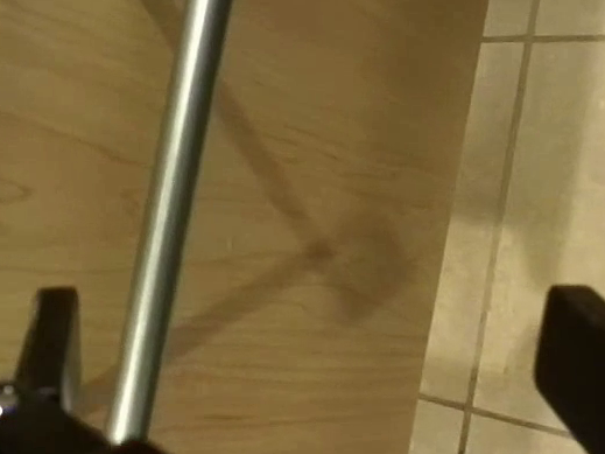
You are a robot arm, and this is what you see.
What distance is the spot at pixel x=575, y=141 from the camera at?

Depth: 35.5 inches.

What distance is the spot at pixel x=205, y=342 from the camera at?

Depth: 11.0 inches.

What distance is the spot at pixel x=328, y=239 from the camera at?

Depth: 13.5 inches.

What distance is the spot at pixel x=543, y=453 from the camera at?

Depth: 34.7 inches.

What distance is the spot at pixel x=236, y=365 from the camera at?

Depth: 11.7 inches.

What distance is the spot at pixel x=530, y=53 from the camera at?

Depth: 36.8 inches.

